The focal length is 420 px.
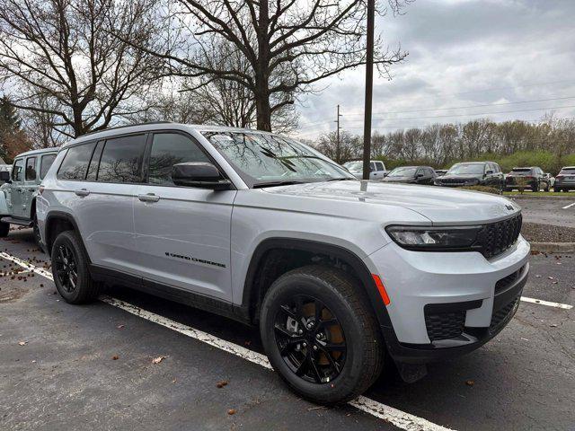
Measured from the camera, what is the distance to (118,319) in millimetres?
4312

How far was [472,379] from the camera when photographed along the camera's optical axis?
302 cm

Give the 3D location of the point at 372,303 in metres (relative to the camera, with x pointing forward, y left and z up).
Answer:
(2.41, -0.49, -0.51)

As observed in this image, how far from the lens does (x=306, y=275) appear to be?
103 inches

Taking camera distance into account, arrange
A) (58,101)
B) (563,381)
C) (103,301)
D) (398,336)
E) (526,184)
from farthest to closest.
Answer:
1. (526,184)
2. (58,101)
3. (103,301)
4. (563,381)
5. (398,336)

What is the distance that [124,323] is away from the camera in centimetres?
419

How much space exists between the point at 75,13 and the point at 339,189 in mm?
16627

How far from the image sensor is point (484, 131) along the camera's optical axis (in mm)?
64750

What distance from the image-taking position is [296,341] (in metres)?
2.76

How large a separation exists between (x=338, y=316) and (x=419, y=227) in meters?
0.70

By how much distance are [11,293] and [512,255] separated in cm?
575

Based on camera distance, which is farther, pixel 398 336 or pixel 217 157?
pixel 217 157

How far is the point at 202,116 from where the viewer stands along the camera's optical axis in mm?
21281

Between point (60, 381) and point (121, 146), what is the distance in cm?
221

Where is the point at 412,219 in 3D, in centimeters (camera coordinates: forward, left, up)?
(229, -68, -2)

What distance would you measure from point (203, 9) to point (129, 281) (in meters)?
9.90

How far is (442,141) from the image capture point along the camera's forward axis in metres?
69.2

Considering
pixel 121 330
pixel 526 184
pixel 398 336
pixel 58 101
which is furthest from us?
pixel 526 184

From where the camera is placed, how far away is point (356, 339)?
2406 mm

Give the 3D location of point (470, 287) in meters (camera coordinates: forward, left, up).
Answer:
(2.27, -0.99, -0.39)

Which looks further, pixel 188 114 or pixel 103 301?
pixel 188 114

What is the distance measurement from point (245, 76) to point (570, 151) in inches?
1960
